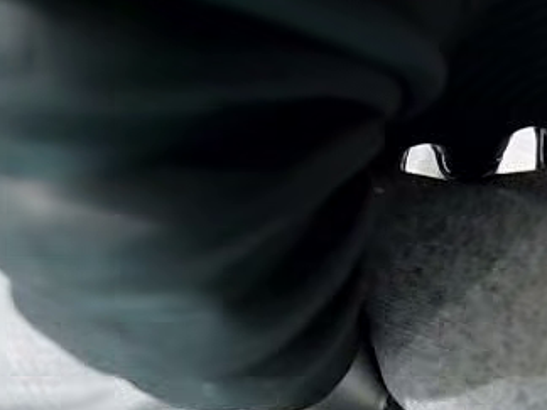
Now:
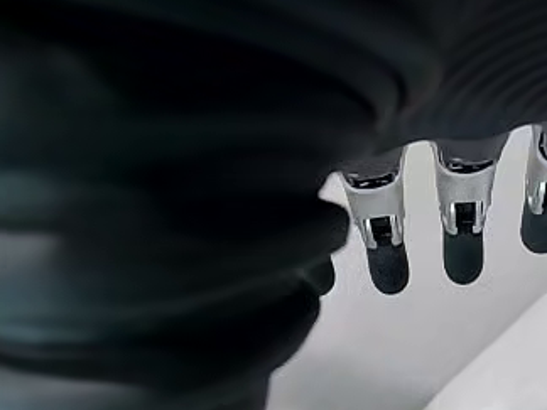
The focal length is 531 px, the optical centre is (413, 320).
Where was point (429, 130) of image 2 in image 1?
on the gripper
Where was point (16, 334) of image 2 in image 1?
on the gripper
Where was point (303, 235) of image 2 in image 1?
on the gripper
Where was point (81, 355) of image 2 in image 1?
on the gripper
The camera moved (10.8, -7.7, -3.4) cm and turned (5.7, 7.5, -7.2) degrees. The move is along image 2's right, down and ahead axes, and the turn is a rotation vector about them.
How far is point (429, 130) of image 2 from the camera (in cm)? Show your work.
Same point in image 1: it moves with the camera, so can't triangulate
Depth ≈ 8.8 cm
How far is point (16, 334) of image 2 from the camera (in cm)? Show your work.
Same point in image 1: it moves with the camera, so can't triangulate
Depth ≈ 4.9 cm
